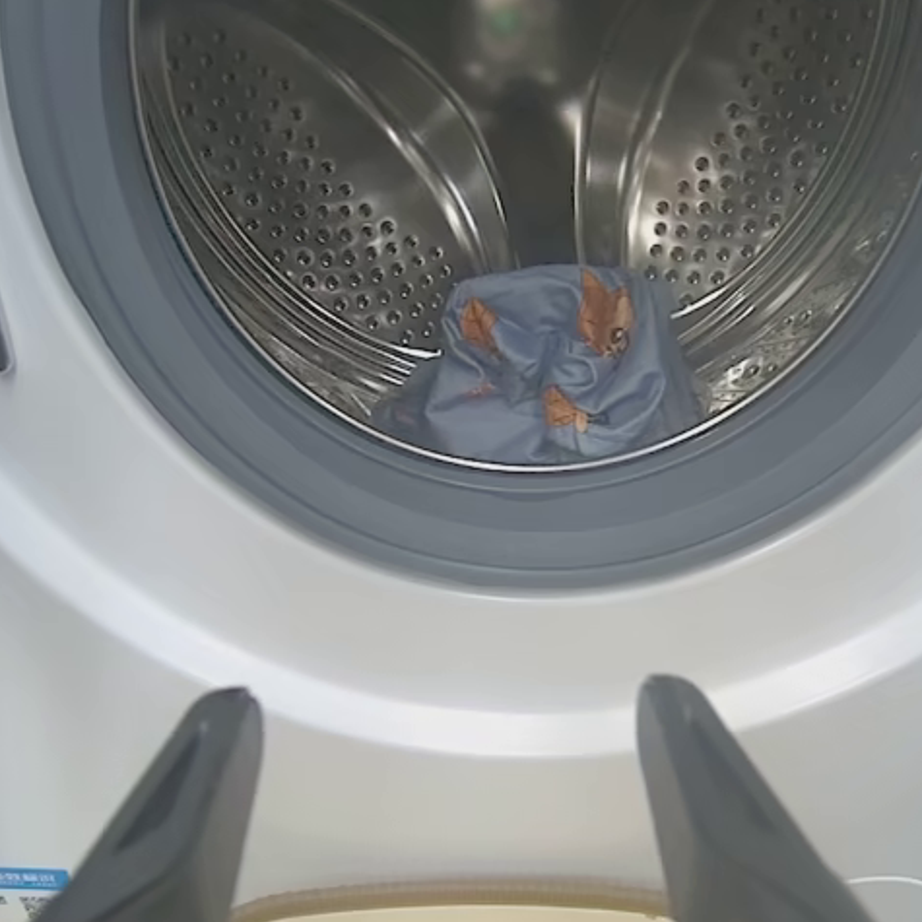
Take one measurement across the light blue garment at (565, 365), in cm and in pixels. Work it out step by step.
Real size ~ 13.2 cm
Endpoints: (422, 365), (684, 365)
Size in pixels = 684 - 422 = 262 px
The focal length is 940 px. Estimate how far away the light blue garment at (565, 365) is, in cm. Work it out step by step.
Distance = focal length * real size / size in pixels = 940 * 13.2 / 262 = 47.4 cm
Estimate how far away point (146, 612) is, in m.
0.369
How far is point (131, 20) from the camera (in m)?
0.268
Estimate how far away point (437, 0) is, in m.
0.534
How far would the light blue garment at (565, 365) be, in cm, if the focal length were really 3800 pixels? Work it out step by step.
Distance = focal length * real size / size in pixels = 3800 * 13.2 / 262 = 191.5 cm
